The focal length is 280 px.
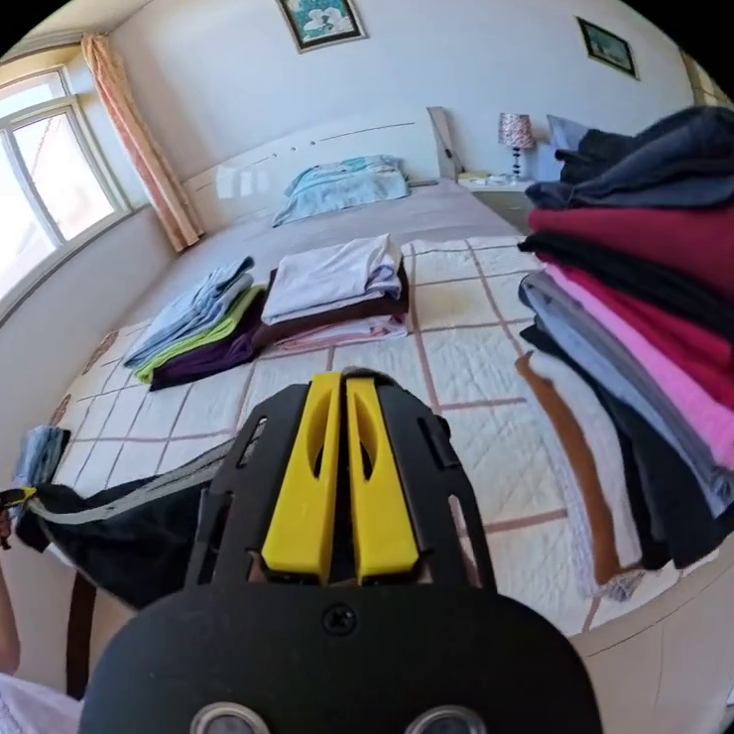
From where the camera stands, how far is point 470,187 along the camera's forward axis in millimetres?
1448

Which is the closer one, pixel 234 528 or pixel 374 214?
pixel 234 528

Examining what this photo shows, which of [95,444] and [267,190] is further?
[267,190]

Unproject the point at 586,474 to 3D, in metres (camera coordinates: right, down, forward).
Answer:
(0.237, 0.103, 0.229)

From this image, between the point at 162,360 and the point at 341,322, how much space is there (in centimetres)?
44.3

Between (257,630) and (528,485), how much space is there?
1.198 feet

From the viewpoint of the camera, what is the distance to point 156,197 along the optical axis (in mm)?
1338

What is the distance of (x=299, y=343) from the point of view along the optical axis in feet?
1.860

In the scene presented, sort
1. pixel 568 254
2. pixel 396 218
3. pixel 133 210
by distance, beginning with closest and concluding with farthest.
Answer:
pixel 568 254 → pixel 396 218 → pixel 133 210

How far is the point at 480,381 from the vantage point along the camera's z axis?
17.23 inches

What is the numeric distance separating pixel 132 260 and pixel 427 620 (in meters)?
2.014

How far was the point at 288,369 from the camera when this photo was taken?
54.7 cm

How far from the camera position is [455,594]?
1.68 inches

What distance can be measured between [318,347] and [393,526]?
1.737 feet

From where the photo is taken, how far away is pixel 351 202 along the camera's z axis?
1396 mm

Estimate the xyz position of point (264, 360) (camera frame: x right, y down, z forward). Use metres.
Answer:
(-0.224, -0.018, 0.586)

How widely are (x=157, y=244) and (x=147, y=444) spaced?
66.45 inches

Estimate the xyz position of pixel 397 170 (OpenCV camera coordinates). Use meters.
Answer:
(0.200, -1.198, 1.483)

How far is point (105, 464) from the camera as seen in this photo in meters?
0.460

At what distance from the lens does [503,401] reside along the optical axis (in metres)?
0.405

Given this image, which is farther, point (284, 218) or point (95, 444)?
point (284, 218)

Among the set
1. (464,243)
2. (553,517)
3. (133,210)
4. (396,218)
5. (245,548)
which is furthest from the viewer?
(133,210)

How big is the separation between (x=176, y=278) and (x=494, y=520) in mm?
1715
